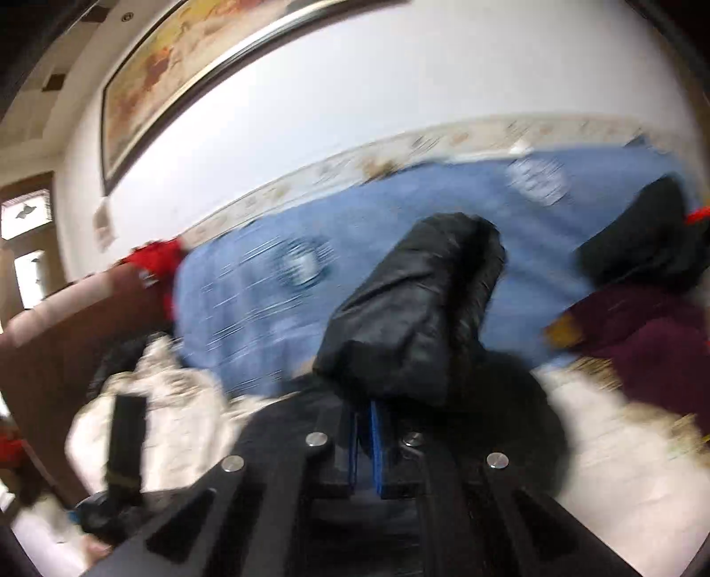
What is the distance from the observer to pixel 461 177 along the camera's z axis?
48.7cm

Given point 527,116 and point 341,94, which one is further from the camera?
point 341,94

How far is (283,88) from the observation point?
0.678 m

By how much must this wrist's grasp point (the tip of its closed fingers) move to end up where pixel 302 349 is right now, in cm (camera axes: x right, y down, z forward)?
(-12.9, 4.8, 46.6)

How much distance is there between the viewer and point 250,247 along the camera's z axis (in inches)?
25.69

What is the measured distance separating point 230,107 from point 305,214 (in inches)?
26.31

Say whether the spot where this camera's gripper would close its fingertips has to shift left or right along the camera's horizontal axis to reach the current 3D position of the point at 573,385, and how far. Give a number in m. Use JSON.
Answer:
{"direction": "right", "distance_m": 0.354}

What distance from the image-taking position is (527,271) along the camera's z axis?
44.4 centimetres

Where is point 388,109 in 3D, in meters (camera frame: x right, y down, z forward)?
(0.087, -0.612, 0.658)

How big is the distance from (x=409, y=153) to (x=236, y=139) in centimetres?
63.3

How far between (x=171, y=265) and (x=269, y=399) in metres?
0.691

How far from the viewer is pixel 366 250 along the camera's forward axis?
55.0 cm

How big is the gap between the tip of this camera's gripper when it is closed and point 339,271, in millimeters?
460

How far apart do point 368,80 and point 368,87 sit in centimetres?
2.6

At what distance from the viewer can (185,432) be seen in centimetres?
50.7

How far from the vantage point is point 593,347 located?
1.156 feet

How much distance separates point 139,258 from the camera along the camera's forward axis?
768 millimetres

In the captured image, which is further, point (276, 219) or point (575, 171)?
point (276, 219)

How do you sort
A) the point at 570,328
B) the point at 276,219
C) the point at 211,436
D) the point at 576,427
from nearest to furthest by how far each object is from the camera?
1. the point at 576,427
2. the point at 570,328
3. the point at 211,436
4. the point at 276,219

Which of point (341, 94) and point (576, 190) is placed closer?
point (576, 190)

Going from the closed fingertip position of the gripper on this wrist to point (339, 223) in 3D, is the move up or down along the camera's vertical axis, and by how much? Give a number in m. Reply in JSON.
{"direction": "up", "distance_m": 0.229}

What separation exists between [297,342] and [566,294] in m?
0.581

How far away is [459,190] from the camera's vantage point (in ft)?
1.595

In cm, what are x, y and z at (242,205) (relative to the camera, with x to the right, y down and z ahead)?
(-42.9, -38.8, 88.1)

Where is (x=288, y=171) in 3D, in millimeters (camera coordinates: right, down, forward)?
(-238, -466, 801)

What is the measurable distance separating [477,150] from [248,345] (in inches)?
32.83

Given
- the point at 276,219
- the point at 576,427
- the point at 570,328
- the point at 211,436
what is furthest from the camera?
the point at 276,219
